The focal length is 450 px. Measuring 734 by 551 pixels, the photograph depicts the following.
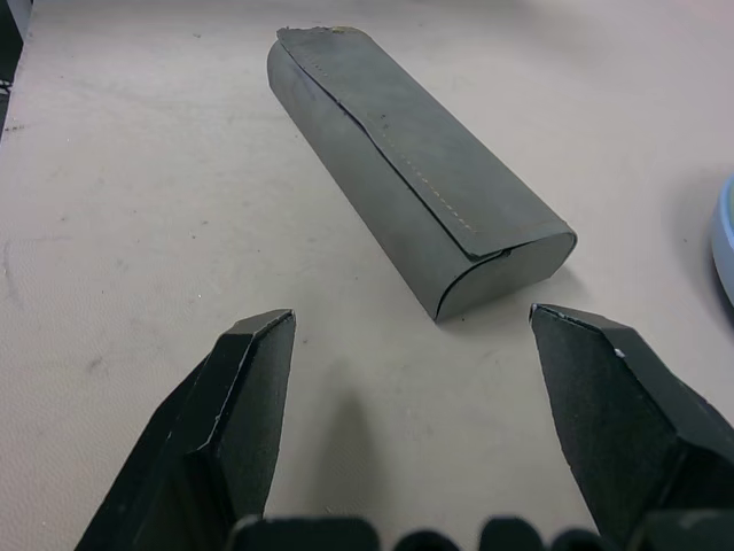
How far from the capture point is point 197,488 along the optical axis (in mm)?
60

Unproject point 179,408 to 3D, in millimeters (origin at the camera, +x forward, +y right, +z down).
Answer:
(65, -26, 19)

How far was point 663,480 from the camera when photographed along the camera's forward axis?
0.202 ft

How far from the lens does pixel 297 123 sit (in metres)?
0.19

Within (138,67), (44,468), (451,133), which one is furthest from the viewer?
(138,67)

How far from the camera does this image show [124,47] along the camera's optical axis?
0.719 feet

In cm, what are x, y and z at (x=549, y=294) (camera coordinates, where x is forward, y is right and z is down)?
(15.7, 6.6, 0.7)

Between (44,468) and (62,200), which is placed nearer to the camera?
(44,468)

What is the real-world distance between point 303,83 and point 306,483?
0.481 feet

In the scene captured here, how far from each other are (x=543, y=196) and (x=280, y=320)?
14.0cm

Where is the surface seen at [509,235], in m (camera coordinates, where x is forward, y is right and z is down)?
(0.129, 0.042, -0.011)

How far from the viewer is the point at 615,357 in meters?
0.07

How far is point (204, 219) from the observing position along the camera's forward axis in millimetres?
155

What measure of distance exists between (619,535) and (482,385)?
0.206 feet

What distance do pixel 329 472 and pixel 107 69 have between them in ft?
0.67

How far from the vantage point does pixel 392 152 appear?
0.15 meters

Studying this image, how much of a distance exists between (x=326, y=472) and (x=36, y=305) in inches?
3.68

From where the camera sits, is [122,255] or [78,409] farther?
[122,255]

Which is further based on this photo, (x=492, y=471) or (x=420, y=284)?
(x=420, y=284)

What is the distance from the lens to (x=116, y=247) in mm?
143

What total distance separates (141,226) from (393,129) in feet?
0.30

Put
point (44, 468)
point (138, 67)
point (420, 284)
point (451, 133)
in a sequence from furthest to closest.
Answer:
point (138, 67), point (451, 133), point (420, 284), point (44, 468)

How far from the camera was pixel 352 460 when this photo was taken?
0.11 metres
